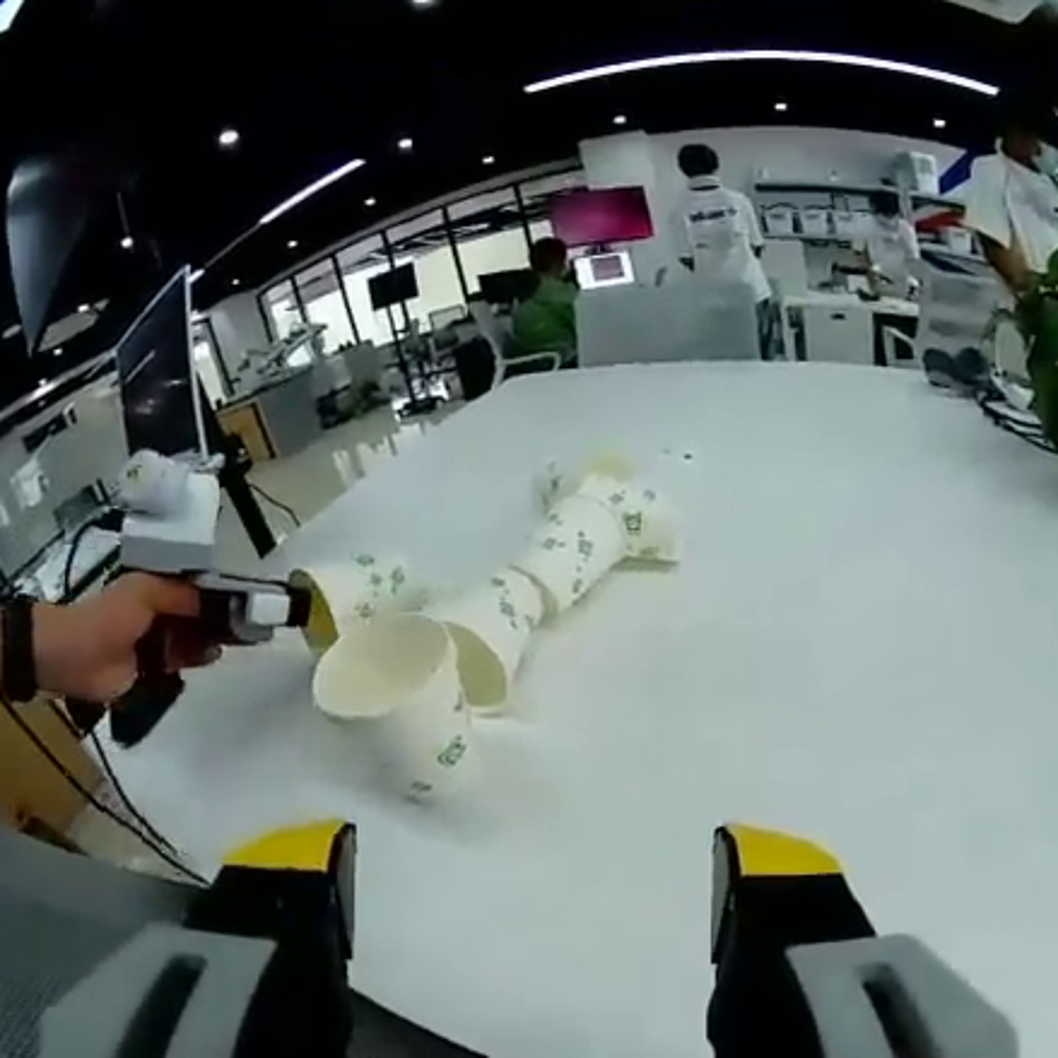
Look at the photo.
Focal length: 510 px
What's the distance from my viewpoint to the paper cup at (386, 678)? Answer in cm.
It's 25.6 cm away.

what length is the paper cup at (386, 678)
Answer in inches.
I'd put the paper cup at (386, 678) at 4.0 in.

